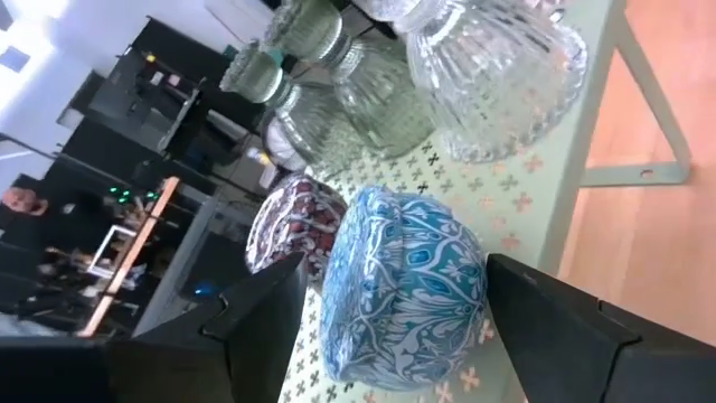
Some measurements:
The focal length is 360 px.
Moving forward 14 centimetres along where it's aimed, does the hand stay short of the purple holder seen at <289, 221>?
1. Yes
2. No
2

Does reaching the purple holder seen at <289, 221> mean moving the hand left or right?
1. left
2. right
1

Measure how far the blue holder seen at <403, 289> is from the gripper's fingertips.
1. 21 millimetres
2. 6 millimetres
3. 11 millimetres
1

